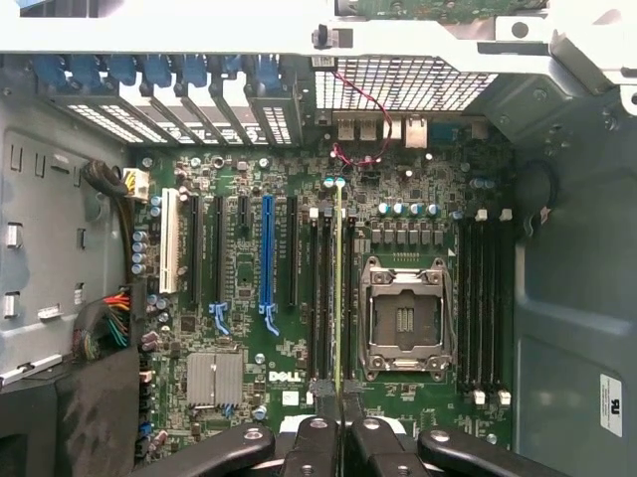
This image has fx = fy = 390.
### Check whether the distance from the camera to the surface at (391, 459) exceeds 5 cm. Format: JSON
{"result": true}

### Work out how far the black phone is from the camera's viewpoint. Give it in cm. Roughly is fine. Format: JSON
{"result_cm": null}

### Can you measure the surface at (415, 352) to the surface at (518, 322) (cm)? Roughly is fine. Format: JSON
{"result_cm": 9}

